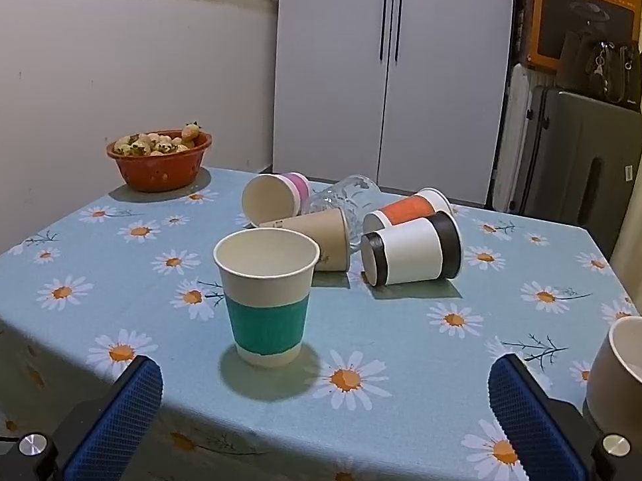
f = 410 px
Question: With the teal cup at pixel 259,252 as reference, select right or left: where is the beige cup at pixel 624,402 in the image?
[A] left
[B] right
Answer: B

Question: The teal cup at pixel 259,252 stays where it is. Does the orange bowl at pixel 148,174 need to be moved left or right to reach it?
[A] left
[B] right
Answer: B

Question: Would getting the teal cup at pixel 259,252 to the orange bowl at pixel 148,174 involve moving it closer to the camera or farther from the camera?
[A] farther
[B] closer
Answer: A

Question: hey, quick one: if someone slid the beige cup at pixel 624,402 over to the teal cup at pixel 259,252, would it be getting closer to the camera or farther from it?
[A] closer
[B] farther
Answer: B

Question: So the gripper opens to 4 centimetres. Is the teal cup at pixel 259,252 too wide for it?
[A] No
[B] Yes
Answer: B

